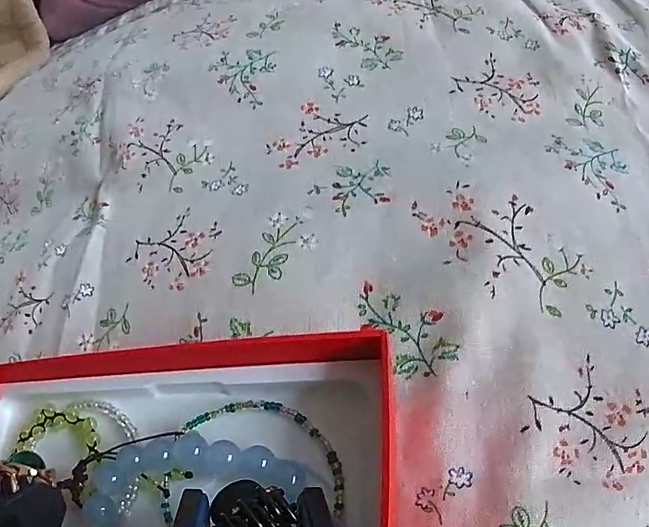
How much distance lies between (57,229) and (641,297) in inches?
13.60

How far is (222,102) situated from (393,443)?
0.251 m

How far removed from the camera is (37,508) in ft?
0.370

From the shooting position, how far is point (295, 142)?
27.3 cm

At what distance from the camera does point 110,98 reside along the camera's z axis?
0.314 meters

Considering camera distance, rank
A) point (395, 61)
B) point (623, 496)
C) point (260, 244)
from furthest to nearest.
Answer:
point (395, 61), point (260, 244), point (623, 496)

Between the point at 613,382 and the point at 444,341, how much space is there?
0.075m

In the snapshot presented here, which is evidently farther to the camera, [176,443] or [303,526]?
[176,443]

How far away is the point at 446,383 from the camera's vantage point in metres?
0.175

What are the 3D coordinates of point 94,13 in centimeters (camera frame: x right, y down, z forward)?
(-26.1, -33.5, 47.7)

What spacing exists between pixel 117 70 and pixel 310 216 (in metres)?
0.223

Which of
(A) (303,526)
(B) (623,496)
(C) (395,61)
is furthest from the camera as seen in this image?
(C) (395,61)

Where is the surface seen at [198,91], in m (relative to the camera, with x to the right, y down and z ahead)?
(-0.080, -0.122, 0.300)

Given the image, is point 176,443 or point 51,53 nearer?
point 176,443

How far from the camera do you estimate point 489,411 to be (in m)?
0.163

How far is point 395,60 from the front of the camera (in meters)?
0.284

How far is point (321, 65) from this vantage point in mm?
290

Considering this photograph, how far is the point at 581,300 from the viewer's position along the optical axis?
0.183 meters

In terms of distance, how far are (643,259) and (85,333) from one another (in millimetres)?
289

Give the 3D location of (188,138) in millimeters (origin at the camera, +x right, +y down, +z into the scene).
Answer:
(-84, -84, 289)

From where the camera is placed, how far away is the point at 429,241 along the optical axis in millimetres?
214

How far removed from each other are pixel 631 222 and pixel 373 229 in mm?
133

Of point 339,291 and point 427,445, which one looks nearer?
point 427,445
